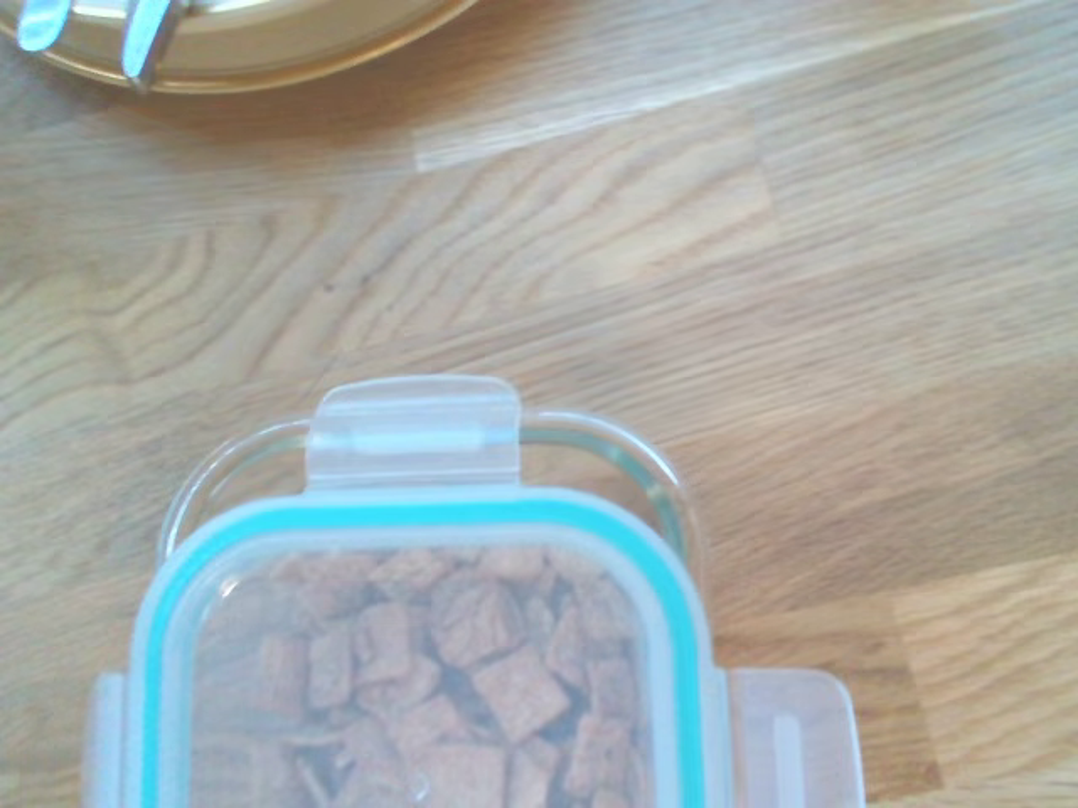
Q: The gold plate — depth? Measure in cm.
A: around 28.7 cm
